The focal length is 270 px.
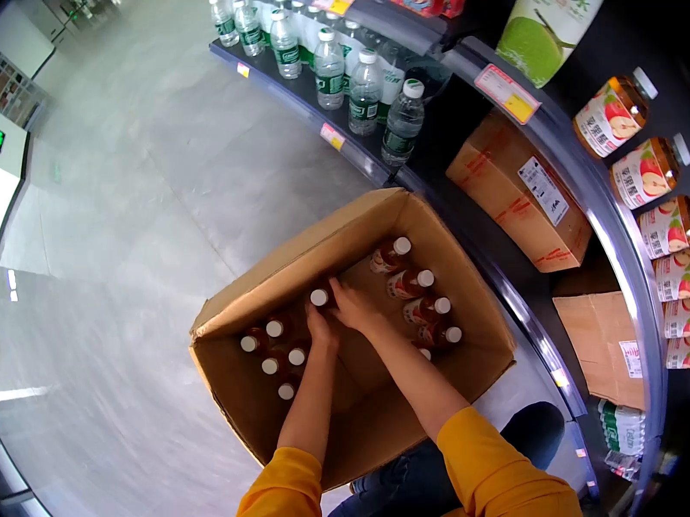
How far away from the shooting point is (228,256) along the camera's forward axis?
63.9 cm

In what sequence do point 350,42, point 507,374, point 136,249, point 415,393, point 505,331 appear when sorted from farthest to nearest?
point 136,249
point 507,374
point 350,42
point 505,331
point 415,393

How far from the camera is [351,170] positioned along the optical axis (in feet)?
2.24

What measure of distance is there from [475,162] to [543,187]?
0.509 feet

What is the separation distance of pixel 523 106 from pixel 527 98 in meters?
0.01

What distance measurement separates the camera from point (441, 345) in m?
0.50

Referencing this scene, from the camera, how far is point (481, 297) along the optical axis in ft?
1.21

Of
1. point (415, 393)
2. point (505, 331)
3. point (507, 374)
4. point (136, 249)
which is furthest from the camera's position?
point (136, 249)

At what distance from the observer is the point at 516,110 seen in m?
0.21

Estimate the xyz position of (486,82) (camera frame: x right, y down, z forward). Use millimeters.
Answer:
(163, -193, 217)

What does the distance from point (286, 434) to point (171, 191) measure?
2.452 ft

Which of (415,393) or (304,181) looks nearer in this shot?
(415,393)

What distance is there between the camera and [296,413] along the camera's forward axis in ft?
1.08

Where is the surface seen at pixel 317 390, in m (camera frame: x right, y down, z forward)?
(-0.039, 0.200, 0.367)

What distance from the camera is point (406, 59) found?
1.283 ft

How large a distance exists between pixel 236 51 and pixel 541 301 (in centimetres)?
123.3

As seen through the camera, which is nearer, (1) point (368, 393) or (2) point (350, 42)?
(2) point (350, 42)

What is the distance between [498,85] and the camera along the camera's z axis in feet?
0.69

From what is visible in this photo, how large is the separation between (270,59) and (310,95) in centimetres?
22.0

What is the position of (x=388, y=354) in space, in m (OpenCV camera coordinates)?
(0.064, 0.137, 0.362)

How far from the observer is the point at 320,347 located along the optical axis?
43.0 cm

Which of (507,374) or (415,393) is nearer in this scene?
(415,393)

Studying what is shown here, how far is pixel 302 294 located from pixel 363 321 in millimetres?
146
